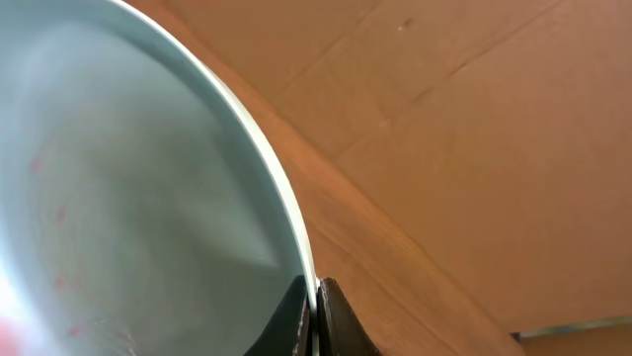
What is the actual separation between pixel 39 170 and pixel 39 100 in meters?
0.03

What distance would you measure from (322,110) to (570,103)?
14.22 inches

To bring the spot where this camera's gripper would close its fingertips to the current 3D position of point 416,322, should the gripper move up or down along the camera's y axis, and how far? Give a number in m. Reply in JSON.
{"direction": "down", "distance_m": 0.197}

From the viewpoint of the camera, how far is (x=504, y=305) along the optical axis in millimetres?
746

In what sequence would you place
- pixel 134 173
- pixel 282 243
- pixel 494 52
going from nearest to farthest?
pixel 282 243, pixel 134 173, pixel 494 52

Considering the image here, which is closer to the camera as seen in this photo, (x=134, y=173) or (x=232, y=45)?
(x=134, y=173)

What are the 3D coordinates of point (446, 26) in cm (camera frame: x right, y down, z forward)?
(17.8, -20.1, 42.4)

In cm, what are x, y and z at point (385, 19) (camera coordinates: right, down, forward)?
(9.9, -21.4, 43.4)

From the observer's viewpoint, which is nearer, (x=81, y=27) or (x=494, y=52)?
(x=81, y=27)

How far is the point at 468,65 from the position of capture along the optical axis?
0.45 metres

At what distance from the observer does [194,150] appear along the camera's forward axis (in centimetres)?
12.3

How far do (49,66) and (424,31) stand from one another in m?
0.43

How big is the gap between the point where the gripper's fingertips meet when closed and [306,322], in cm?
2.7

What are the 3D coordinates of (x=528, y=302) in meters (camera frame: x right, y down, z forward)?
(0.494, 0.287, 0.726)

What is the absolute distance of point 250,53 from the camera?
49.6 cm

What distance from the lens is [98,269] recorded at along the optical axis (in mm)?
151

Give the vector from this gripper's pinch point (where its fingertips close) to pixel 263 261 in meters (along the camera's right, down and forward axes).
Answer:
(-0.018, -0.004, 0.024)

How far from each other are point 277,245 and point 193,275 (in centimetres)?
4.6

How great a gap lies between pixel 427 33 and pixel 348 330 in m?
0.46

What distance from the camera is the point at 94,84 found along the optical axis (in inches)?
5.25

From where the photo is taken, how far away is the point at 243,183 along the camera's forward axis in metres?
0.12

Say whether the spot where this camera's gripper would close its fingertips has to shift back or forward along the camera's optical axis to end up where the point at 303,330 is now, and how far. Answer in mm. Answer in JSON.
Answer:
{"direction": "back", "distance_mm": 30}

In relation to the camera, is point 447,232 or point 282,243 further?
point 447,232

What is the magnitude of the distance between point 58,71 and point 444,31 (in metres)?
0.44

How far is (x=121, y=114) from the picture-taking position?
0.436 feet

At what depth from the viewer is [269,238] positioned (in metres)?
0.12

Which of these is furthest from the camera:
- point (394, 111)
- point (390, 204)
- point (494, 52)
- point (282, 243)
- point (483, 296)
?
point (483, 296)
